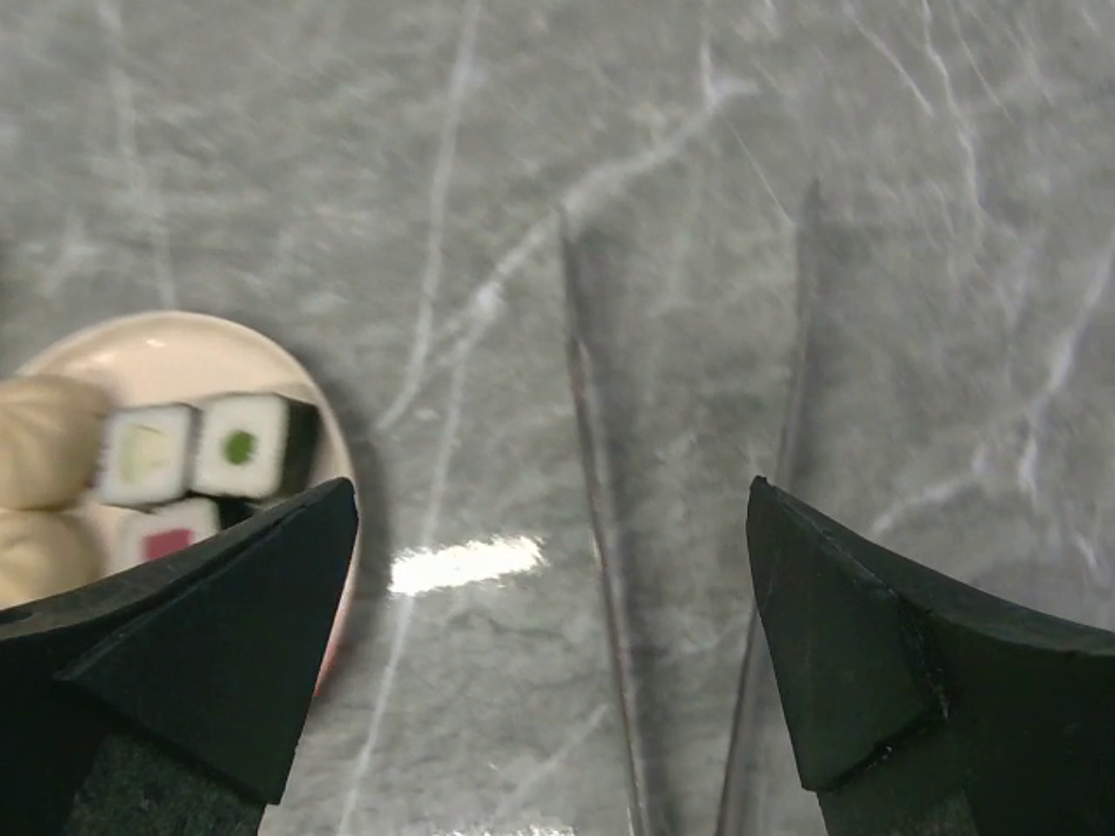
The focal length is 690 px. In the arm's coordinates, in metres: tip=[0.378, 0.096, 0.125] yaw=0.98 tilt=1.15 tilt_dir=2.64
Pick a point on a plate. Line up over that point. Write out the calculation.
Plate: pixel (161, 356)
Where the gripper would land: (621, 542)
Error right in the image ≈ -0.207 m
Error up in the image ≈ 0.084 m
Image right, in the arm's axes = (cos(yaw), sin(yaw)) = (cos(0.98), sin(0.98)) = (0.557, 0.830)
Image up, in the arm's axes = (-sin(yaw), cos(yaw)) = (-0.830, 0.557)
Move = error right · image right + error up · image up = -0.207 · (0.557, 0.830) + 0.084 · (-0.830, 0.557) = (-0.185, -0.125) m
Goal = tip + move = (0.378, 0.096) + (-0.185, -0.125) = (0.193, -0.029) m
Distance to move = √((-0.185)² + (-0.125)²) = 0.223 m
Already lined up (within 0.02 m)? 0.223 ≥ 0.02, so no
